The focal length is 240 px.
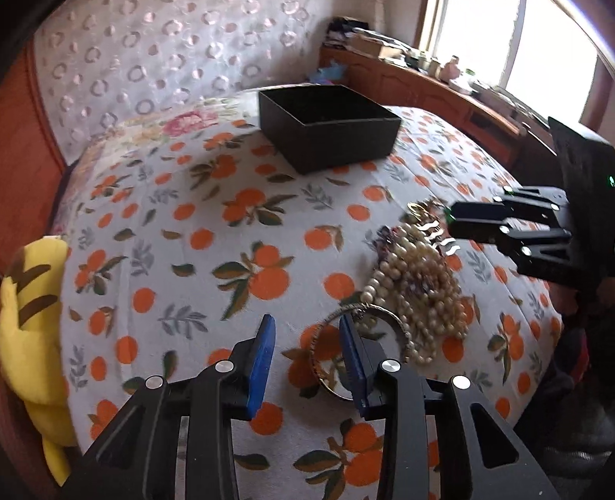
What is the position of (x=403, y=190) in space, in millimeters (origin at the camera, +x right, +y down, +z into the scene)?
(103, -65, 238)

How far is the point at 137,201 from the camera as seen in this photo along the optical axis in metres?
0.20

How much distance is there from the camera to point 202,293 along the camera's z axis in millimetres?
153

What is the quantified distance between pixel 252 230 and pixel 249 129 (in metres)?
0.19

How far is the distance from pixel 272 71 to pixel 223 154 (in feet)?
6.68

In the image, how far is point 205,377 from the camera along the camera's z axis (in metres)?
0.07

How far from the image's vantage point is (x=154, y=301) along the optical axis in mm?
145

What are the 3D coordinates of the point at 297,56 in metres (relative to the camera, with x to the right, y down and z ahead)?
(-0.088, -1.744, 1.620)

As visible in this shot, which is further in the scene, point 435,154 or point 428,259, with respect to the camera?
point 435,154

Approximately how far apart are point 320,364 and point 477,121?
145.6cm

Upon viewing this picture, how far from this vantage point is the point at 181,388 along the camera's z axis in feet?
0.21

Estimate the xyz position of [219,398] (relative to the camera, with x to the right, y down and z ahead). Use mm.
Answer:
(-28, 45, 60)

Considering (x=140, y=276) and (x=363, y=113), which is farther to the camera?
(x=363, y=113)

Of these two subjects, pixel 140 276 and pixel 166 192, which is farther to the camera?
pixel 166 192

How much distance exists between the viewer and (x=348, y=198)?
0.722 ft

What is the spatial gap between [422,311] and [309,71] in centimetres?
238.6

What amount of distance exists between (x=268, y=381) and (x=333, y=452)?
59 mm

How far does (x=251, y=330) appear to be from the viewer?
142 millimetres

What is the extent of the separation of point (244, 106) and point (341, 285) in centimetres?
114.5

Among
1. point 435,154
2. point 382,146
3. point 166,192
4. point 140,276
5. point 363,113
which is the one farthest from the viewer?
point 435,154

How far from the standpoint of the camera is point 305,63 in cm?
170.6

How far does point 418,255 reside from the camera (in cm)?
16.1

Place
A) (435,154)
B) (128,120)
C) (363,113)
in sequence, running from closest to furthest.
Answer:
(363,113)
(435,154)
(128,120)
